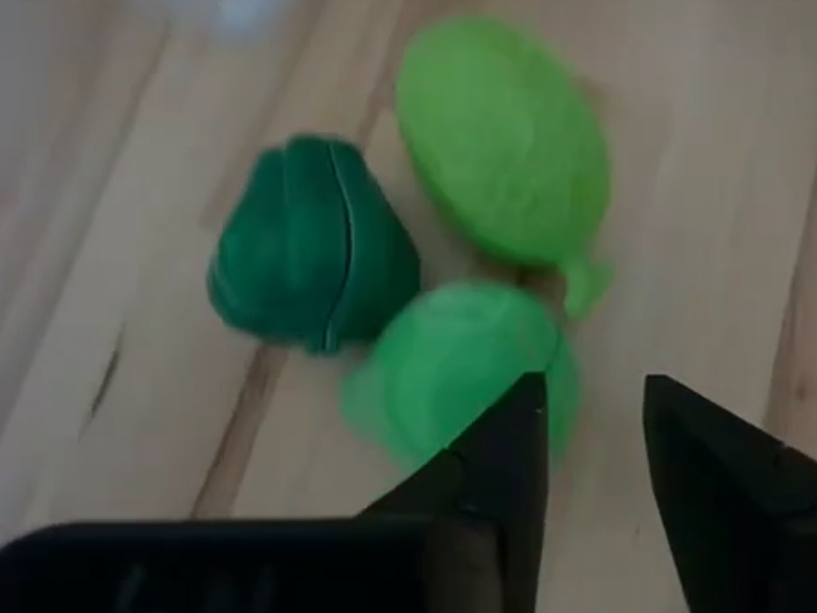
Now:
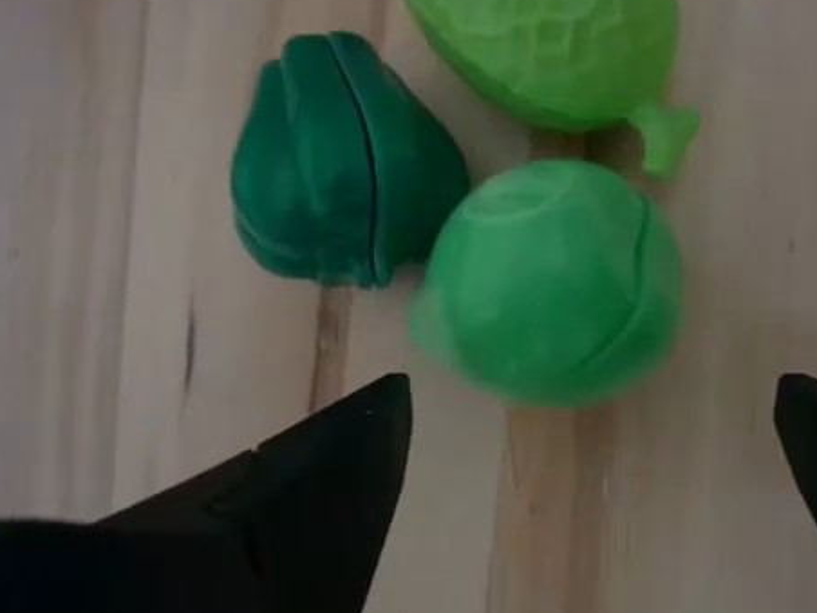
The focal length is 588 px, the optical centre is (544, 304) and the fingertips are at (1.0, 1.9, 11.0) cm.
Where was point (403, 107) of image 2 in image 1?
[382, 216]
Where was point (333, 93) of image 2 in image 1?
[324, 190]
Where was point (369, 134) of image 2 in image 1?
[351, 233]
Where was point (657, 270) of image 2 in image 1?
[560, 387]
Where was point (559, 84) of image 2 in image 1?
[512, 229]
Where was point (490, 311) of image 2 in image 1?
[421, 396]
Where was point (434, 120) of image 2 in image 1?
[403, 230]
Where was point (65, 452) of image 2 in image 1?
out of view
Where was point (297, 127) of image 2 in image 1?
[289, 213]
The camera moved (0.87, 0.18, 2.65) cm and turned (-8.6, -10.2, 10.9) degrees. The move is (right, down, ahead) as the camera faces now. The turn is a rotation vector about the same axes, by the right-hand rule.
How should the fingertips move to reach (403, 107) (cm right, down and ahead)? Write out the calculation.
Same point in image 1: (382, 216)
Lens distortion: small
Without the rotation = (382, 216) rotated by (8.6, 10.2, -10.9) degrees = (465, 151)
Shift in x = 465 − 403 = 62 px
Pixels from centre = 465 − 544 = -79 px
Depth = (focal length × move right − pixels from centre × move ahead) ÷ shift = (588 × 0.87 − (-79) × 2.65) ÷ 62 = (511.56 − (-209.35)) ÷ 62 = 720.91 ÷ 62 = 11.6 cm
Right of the camera = (x − centre x) × depth ÷ focal length = (403 − 544) × 11.6 ÷ 588 = -2.8 cm
Down from the camera = (y − centre y) × depth ÷ focal length = (107 − 304) × 11.6 ÷ 588 = -3.9 cm
Offset = (right, down, depth) − fingertips = (-2.8, -3.9, 11.6) − (1.0, 1.9, 11.0) = (-3.8, -5.8, 0.6) cm
Between the fingers? no
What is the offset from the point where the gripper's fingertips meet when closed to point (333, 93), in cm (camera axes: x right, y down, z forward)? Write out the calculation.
Same point in image 1: (324, 190)
Lens distortion: small
Without the rotation = (324, 190) rotated by (8.6, 10.2, -10.9) degrees = (406, 138)
Shift in x = 406 − 333 = 73 px
Pixels from centre = 406 − 544 = -138 px
Depth = (focal length × move right − pixels from centre × move ahead) ÷ shift = (588 × 0.87 − (-138) × 2.65) ÷ 73 = (511.56 − (-365.7)) ÷ 73 = 877.26 ÷ 73 = 12.0 cm
Right of the camera = (x − centre x) × depth ÷ focal length = (333 − 544) × 12.0 ÷ 588 = -4.3 cm
Down from the camera = (y − centre y) × depth ÷ focal length = (93 − 304) × 12.0 ÷ 588 = -4.3 cm
Offset = (right, down, depth) − fingertips = (-4.3, -4.3, 12.0) − (1.0, 1.9, 11.0) = (-5.3, -6.2, 1.0) cm
Between the fingers? no
